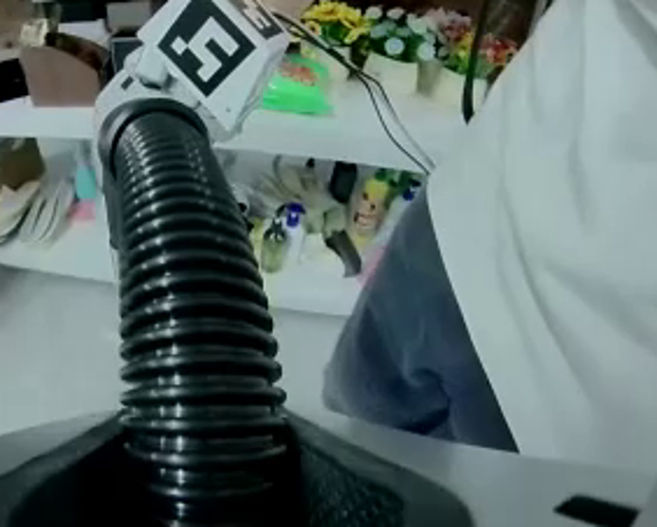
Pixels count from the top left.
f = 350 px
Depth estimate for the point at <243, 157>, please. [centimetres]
113.7cm
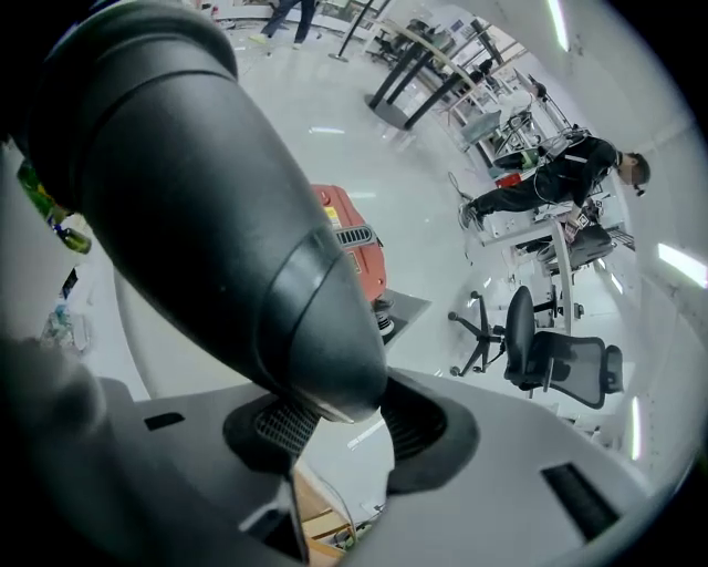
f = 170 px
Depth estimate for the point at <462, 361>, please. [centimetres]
106.5cm
